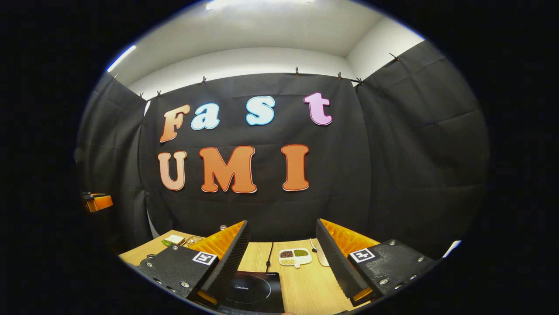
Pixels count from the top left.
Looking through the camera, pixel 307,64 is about 107.7 centimeters away.
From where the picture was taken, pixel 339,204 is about 79.8 centimeters away.
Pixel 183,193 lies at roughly 73.3 centimeters from the camera.
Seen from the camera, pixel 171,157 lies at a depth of 75.1 centimeters.
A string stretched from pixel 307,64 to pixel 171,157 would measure 151.4 centimeters.
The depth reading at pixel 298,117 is 84.2 centimeters.
